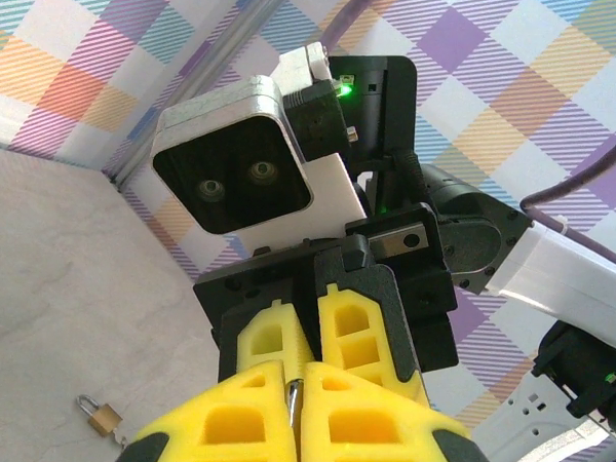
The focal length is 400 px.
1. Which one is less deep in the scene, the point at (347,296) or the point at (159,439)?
the point at (159,439)
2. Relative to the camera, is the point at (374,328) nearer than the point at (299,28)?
yes
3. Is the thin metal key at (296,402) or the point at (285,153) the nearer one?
the thin metal key at (296,402)
